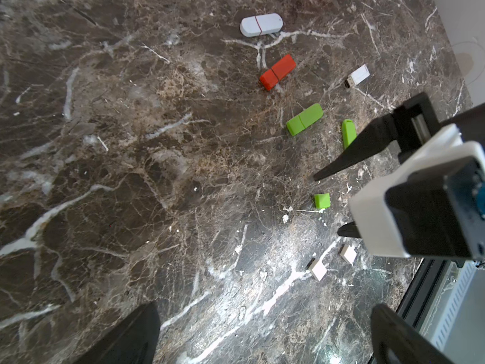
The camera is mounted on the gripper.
In the photo, the red drive seen at (276, 71) is found to the right of the gripper.
To be level with the small white drive seen at (359, 75), the gripper must still advance 30.4 cm.
To face the capped green drive seen at (304, 119) head-on, the hand should translate 5.2 cm to the right and 4.4 cm up.
Lining up the fingers on the rounded white drive seen at (260, 25) means moving them 0.1 cm to the left and 13.8 cm up.
For the fingers to point right at the red drive seen at (276, 71), the wrist-cam view says move up.
Compared with the jaws, the small white drive seen at (359, 75) is off to the right.
